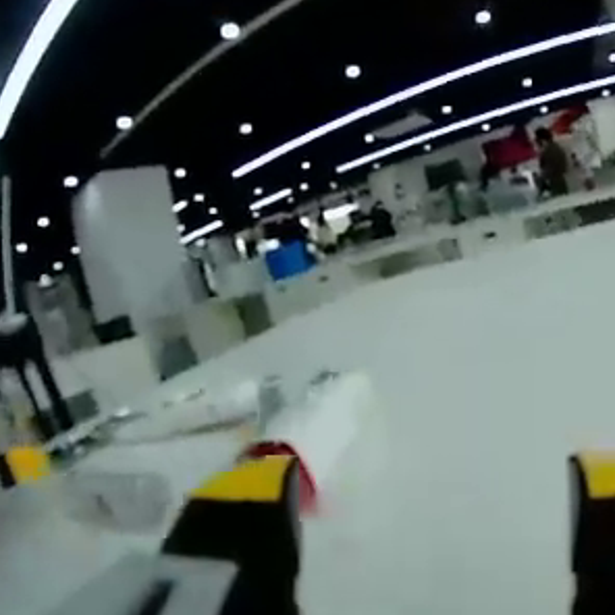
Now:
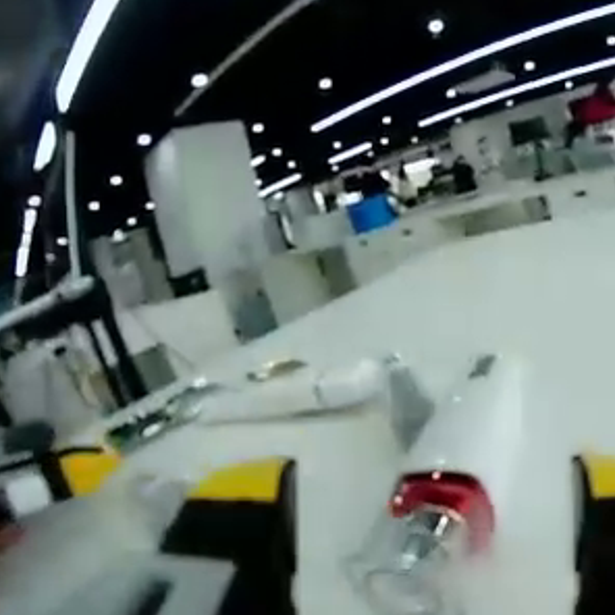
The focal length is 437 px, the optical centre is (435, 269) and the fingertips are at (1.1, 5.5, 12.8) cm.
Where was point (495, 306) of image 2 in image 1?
[420, 334]
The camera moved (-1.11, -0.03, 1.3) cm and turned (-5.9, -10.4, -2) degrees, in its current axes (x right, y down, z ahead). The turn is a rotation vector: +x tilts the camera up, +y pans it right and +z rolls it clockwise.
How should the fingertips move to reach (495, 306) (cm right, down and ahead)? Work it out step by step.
Match in image 1: (420, 334)
Lens distortion: too large to triangulate
Estimated depth ≈ 38.7 cm
Right of the camera = (x − centre x) × depth / focal length = (495 − 435) × 38.7 / 437 = 5.3 cm
Down from the camera = (y − centre y) × depth / focal length = (306 − 269) × 38.7 / 437 = 3.3 cm
Offset = (right, down, depth) − fingertips = (5.3, 3.3, 38.7) − (1.1, 5.5, 12.8) = (4.2, -2.2, 25.9) cm
Between the fingers? no
